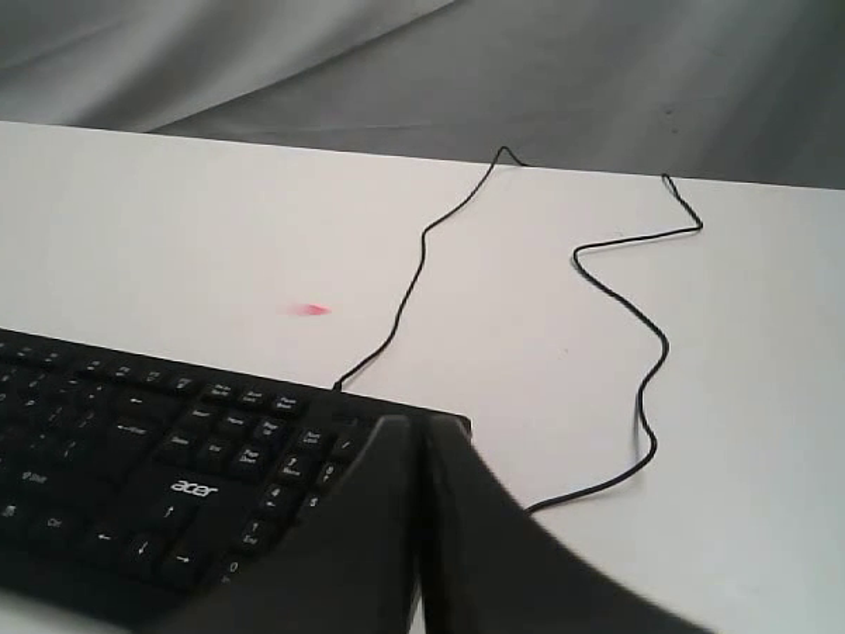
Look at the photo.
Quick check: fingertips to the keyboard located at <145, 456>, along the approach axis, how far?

Estimated 0.188 meters.

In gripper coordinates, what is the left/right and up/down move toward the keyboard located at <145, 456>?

The gripper should go 0.126 meters left and 0.109 meters down.

